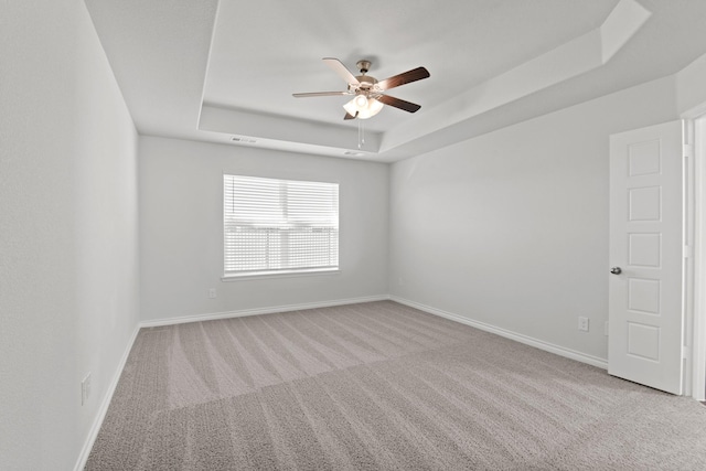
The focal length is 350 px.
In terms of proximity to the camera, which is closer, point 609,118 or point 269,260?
point 609,118

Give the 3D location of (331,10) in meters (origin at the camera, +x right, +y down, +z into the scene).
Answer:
(-0.15, -1.53, 2.36)

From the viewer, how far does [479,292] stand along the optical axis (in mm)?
4457

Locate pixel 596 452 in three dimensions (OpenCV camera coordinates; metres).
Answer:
(1.38, 1.23, 1.97)

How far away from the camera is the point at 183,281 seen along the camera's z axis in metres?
4.65

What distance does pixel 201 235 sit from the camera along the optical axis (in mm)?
4770

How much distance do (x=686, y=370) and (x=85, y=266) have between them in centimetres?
419

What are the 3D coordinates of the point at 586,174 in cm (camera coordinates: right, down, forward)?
(223, -58, 331)

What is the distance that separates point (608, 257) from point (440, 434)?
7.48 feet

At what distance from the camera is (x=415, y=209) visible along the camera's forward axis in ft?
18.4

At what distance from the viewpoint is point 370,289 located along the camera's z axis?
240 inches

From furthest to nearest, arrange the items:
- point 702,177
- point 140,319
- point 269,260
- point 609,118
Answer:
point 269,260, point 140,319, point 609,118, point 702,177

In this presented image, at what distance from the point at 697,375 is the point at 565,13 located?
9.25 ft

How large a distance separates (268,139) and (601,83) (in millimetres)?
3583

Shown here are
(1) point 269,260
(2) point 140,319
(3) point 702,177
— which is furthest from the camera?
(1) point 269,260

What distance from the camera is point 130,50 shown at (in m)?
2.36

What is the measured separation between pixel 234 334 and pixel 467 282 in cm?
302

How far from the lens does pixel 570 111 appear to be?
11.2 ft

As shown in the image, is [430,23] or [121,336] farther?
[121,336]

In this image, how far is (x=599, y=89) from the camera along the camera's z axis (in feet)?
9.83

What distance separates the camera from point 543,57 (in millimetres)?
2941

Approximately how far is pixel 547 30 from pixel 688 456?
287cm
